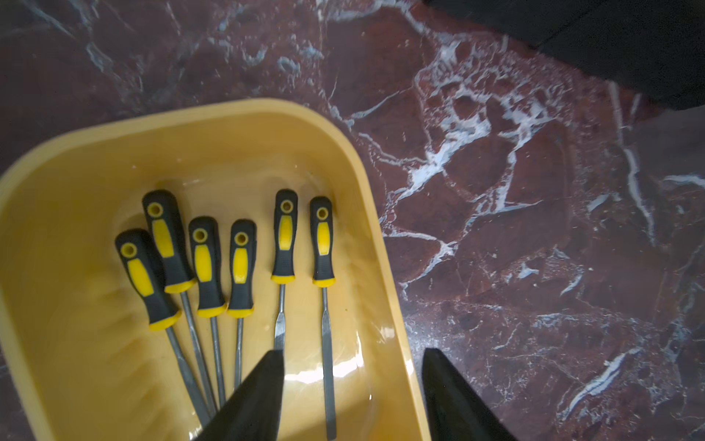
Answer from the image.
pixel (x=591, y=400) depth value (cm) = 26.5
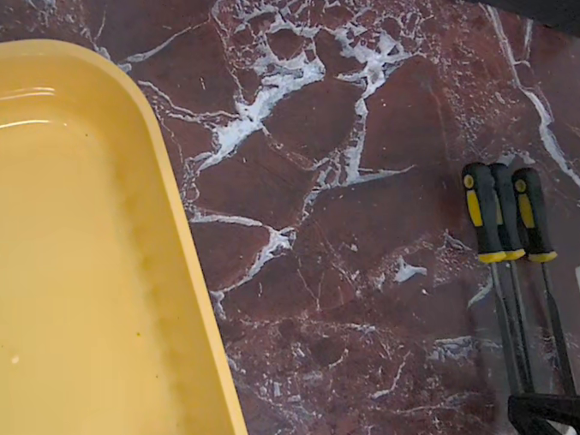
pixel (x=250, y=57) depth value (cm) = 35.7
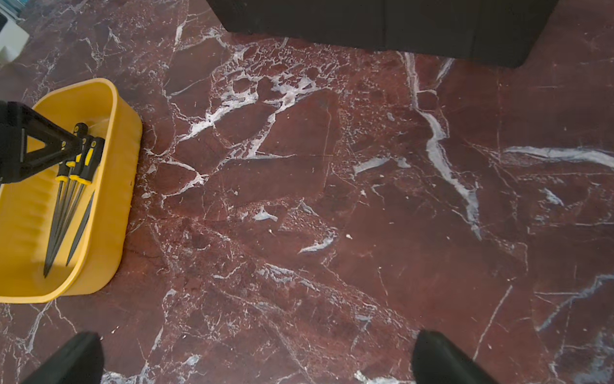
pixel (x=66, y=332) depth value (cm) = 34.7
